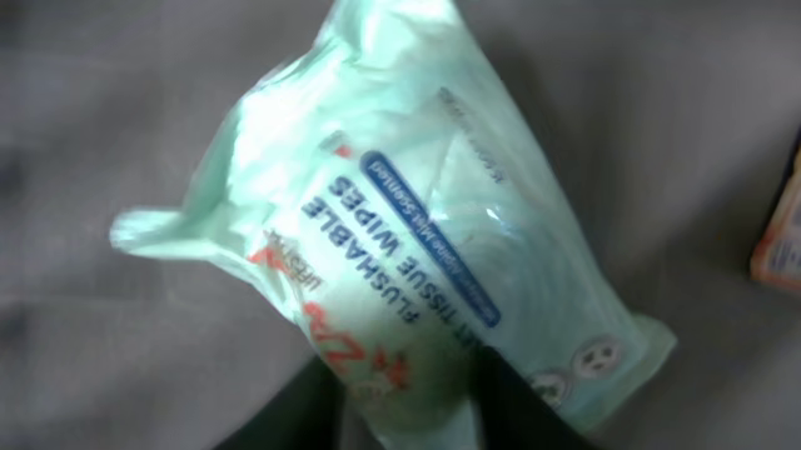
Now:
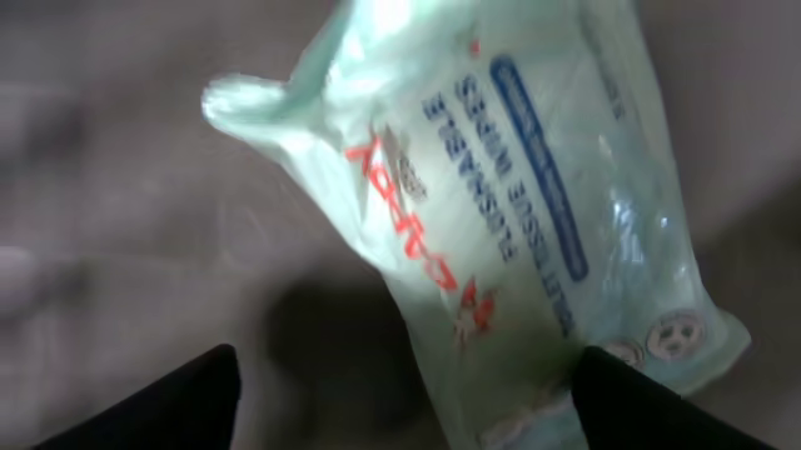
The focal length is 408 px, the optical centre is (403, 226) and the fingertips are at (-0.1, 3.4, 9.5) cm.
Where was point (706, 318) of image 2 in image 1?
[623, 337]
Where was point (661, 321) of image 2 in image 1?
[581, 348]
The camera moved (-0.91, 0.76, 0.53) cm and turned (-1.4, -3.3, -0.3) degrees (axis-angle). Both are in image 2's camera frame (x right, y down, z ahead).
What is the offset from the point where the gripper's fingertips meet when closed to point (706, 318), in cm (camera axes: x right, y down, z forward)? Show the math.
Match in image 1: (623, 337)
Lens distortion: small
Corrected for the turn = (623, 337) rotated by (1.4, 3.3, 0.3) degrees = (652, 331)
Shift in x = 652 - 706 = -54 px
Pixels from centre = 652 - 403 = 249 px
Depth = (focal length * move right - pixels from centre * move ahead) / shift = (408 * (-0.91) - 249 * 0.53) / (-54) = (-371.28 - 131.97) / (-54) = -503.25 / (-54) = 9.3 cm
Right of the camera = (x - centre x) * depth / focal length = (706 - 403) * 9.3 / 408 = 6.9 cm
Down from the camera = (y - centre y) * depth / focal length = (318 - 226) * 9.3 / 408 = 2.1 cm
From the fingertips = (right, down, depth) - fingertips = (6.9, 2.1, 9.3) - (-0.1, 3.4, 9.5) = (7.0, -1.3, -0.2) cm
If I closed now, would that point be between the fingertips? no
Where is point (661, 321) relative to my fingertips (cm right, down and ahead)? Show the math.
Match in image 1: (581, 348)
Lens distortion: small
Corrected for the turn = (581, 348) rotated by (1.4, 3.3, 0.3) degrees = (608, 341)
Shift in x = 608 - 661 = -53 px
Pixels from centre = 608 - 403 = 205 px
Depth = (focal length * move right - pixels from centre * move ahead) / shift = (408 * (-0.91) - 205 * 0.53) / (-53) = (-371.28 - 108.65) / (-53) = -479.93 / (-53) = 9.1 cm
Right of the camera = (x - centre x) * depth / focal length = (661 - 403) * 9.1 / 408 = 5.8 cm
Down from the camera = (y - centre y) * depth / focal length = (321 - 226) * 9.1 / 408 = 2.1 cm
From the fingertips = (right, down, depth) - fingertips = (5.8, 2.1, 9.1) - (-0.1, 3.4, 9.5) = (5.9, -1.3, -0.4) cm
If I closed now, would that point be between the fingertips? no
